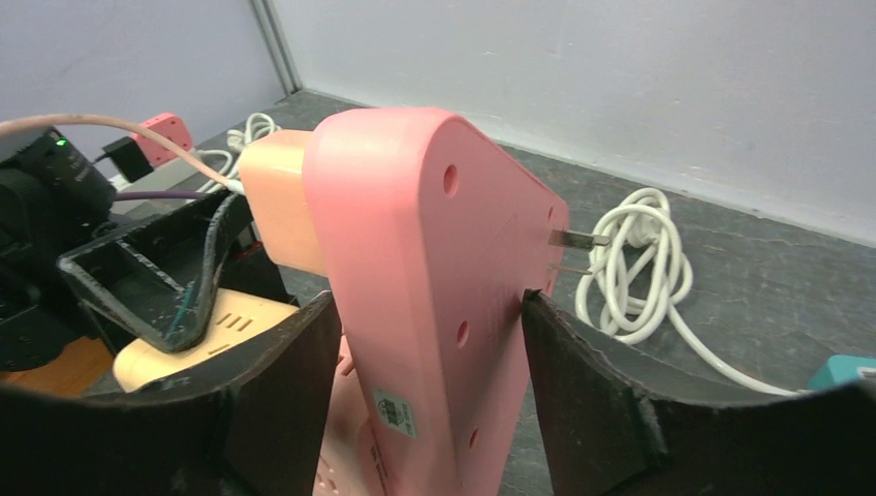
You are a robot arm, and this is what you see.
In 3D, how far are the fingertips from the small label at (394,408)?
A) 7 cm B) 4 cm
B
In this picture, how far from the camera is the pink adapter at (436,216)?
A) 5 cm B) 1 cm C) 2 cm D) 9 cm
D
